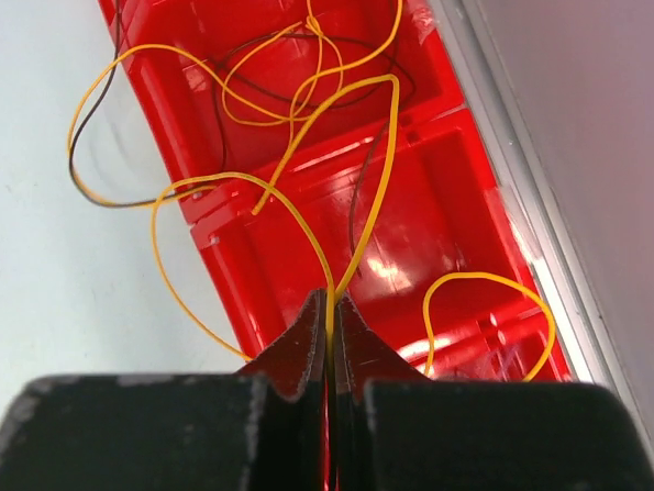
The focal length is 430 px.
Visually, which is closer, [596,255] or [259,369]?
[259,369]

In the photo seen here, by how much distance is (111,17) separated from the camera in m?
0.27

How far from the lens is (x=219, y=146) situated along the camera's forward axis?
30.4 centimetres

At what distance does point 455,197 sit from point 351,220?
0.07m

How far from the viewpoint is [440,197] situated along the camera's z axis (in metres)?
0.30

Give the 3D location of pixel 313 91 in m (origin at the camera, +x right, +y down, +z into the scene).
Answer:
(-0.009, -0.109, 0.305)

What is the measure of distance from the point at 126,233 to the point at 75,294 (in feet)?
0.19

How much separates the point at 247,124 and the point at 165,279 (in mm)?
126

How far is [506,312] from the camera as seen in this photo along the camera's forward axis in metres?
0.24

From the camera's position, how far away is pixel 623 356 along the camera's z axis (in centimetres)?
34.2

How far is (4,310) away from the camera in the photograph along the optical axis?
0.31 meters

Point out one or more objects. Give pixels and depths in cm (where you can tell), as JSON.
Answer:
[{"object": "red tray", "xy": [439, 191], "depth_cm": 29.7}, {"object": "dark cable", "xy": [352, 211]}]

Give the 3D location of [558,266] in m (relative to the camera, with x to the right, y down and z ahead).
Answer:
(0.183, 0.016, 0.334)

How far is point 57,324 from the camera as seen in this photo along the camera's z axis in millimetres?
314

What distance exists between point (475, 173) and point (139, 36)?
0.21 m

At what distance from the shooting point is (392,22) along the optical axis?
0.25 meters

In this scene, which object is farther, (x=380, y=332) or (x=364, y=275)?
(x=364, y=275)

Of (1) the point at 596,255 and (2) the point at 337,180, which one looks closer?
(2) the point at 337,180
